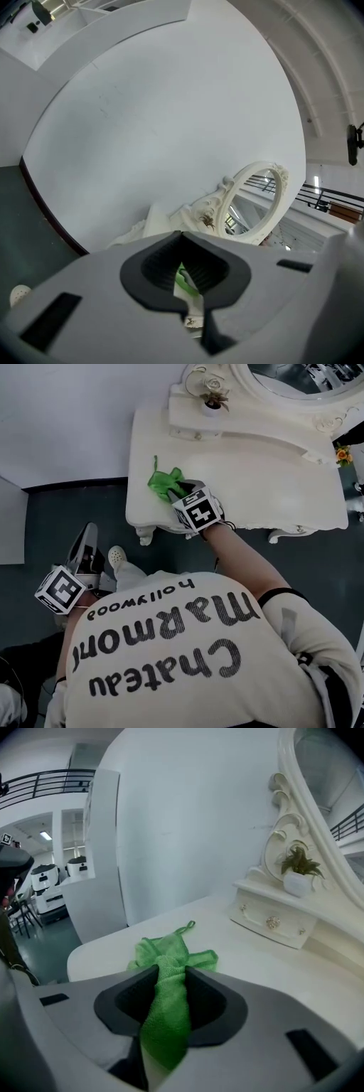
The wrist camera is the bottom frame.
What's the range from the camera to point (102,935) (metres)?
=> around 1.048 metres
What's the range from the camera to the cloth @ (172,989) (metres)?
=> around 0.090 metres
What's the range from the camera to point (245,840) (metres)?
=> around 0.279 metres
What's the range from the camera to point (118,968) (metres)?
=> around 0.121 metres
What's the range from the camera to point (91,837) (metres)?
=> around 0.664 metres
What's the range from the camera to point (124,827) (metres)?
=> around 0.697 metres
